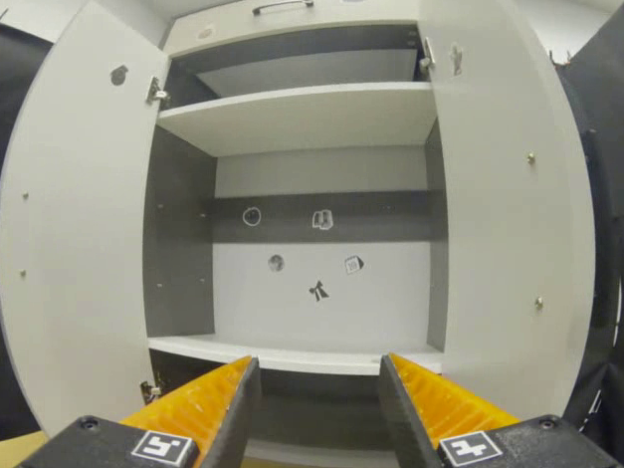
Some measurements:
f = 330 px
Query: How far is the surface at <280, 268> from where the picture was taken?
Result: From where the picture was taken, the surface at <280, 268> is about 77cm away.
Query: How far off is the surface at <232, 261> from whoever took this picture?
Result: From the viewpoint of this photo, the surface at <232, 261> is 79cm away.
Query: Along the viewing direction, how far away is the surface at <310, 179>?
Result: Seen from the camera, the surface at <310, 179> lies at a depth of 76cm.
